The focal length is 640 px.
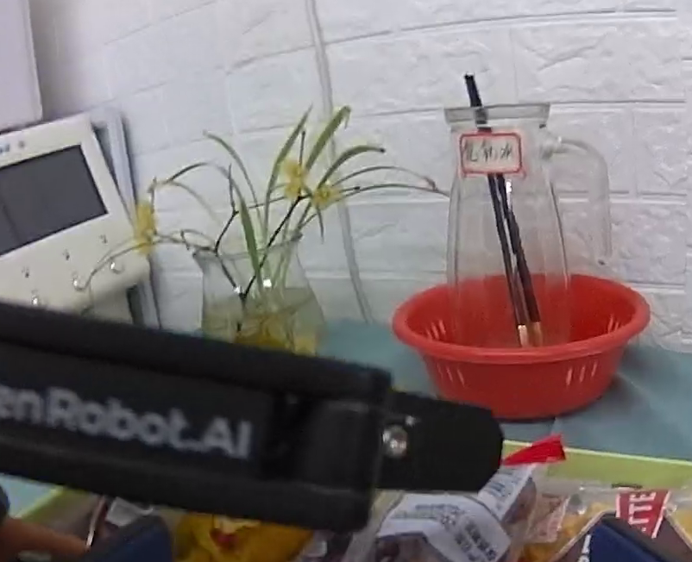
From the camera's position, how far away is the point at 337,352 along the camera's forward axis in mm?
591

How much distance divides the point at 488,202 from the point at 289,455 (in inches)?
15.68

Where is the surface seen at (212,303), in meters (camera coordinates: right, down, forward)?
(-0.118, 0.019, 0.564)

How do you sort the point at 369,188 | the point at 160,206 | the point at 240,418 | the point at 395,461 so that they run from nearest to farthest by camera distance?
the point at 240,418, the point at 395,461, the point at 369,188, the point at 160,206

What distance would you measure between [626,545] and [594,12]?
0.464 metres

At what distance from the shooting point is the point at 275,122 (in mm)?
641

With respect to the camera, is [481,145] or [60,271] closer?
[481,145]

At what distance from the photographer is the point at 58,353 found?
0.257 feet

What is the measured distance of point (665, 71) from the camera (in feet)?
1.444

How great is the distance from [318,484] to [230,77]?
2.063 feet

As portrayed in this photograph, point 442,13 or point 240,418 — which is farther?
point 442,13

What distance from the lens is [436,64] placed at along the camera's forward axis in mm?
539

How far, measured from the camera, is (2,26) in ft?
2.142

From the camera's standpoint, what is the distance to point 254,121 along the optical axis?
654 millimetres

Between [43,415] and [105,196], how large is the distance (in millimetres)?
720

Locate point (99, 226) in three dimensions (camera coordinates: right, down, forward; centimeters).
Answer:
(-29.1, -7.0, 72.3)

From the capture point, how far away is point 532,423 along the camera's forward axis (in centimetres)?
41.7

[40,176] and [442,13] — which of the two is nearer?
[442,13]

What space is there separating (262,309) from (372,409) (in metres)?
0.460

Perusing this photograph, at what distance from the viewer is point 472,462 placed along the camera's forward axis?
12.4cm

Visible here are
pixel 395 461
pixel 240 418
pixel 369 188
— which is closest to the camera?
pixel 240 418

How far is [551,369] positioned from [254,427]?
0.333 metres

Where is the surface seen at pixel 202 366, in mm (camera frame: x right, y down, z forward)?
(-19, 11, 82)
